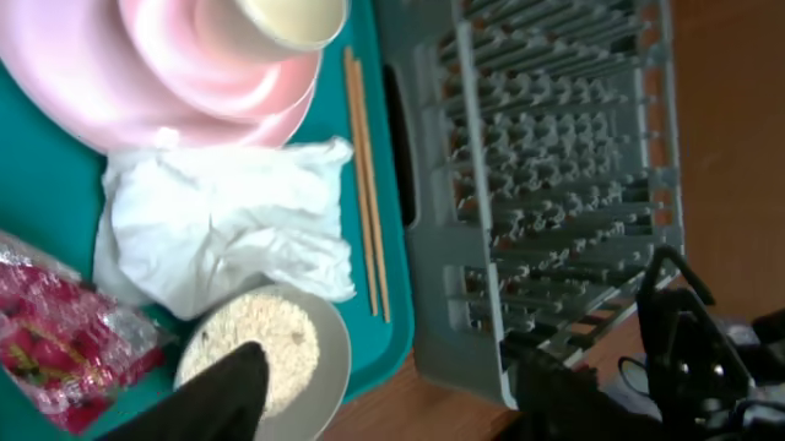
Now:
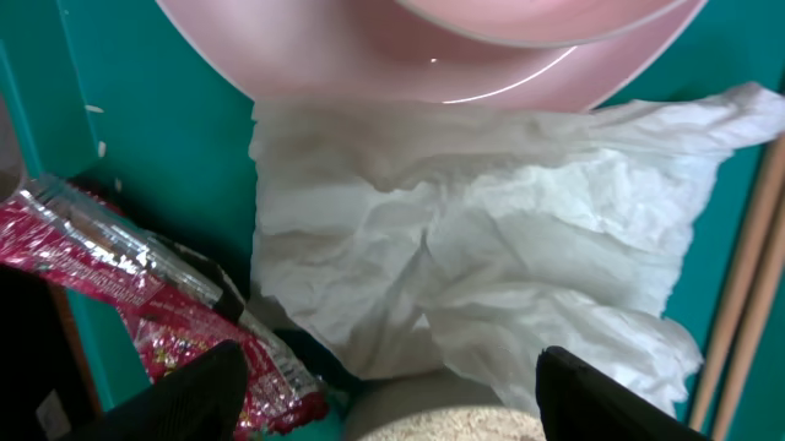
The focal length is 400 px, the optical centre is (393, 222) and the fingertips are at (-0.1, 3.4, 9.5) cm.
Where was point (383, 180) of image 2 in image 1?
[185, 190]
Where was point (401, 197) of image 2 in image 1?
[196, 199]
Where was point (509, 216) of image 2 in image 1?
[253, 205]
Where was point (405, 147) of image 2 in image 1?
[197, 170]
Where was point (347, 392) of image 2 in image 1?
[178, 335]
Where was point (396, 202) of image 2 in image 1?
[194, 201]
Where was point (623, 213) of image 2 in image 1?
[304, 197]
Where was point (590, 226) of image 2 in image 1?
[293, 206]
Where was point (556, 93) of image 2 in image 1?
[264, 140]
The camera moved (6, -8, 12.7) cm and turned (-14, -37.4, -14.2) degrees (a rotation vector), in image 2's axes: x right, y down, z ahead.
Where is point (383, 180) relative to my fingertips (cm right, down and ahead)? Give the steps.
In image 1: (185, 190)
Lens distortion: small
With the camera's turn undone = (185, 190) rotated by (14, 37.4, 14.2) degrees = (484, 76)
Disparity in y = 76 − 180 = -104 px
Pixels from centre = 76 − 222 = -146 px
Depth = (focal length × move down − pixels from centre × move ahead) / disparity = (400 × (-8) − (-146) × 12.7) / (-104) = (-3200 − (-1854.2)) / (-104) = -1345.8 / (-104) = 12.9 cm
Right of the camera = (x − centre x) × depth / focal length = (383 − 393) × 12.9 / 400 = -0.3 cm
Down from the camera = (y − centre y) × depth / focal length = (180 − 222) × 12.9 / 400 = -1.4 cm
Offset = (right, down, depth) − fingertips = (-0.3, -1.4, 12.9) − (-0.1, 3.4, 9.5) = (-0.2, -4.8, 3.4) cm
Would closing now pinch that exact spot? no
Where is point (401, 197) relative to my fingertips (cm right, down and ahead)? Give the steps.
In image 1: (196, 199)
Lens distortion: small
With the camera's turn undone = (196, 199) rotated by (14, 37.4, 14.2) degrees = (492, 87)
Disparity in y = 87 − 197 = -110 px
Pixels from centre = 87 − 222 = -135 px
Depth = (focal length × move down − pixels from centre × move ahead) / disparity = (400 × (-8) − (-135) × 12.7) / (-110) = (-3200 − (-1714.5)) / (-110) = -1485.5 / (-110) = 13.5 cm
Right of the camera = (x − centre x) × depth / focal length = (401 − 393) × 13.5 / 400 = 0.3 cm
Down from the camera = (y − centre y) × depth / focal length = (197 − 222) × 13.5 / 400 = -0.8 cm
Offset = (right, down, depth) − fingertips = (0.3, -0.8, 13.5) − (-0.1, 3.4, 9.5) = (0.4, -4.2, 4.0) cm
Would closing now pinch that exact spot? no
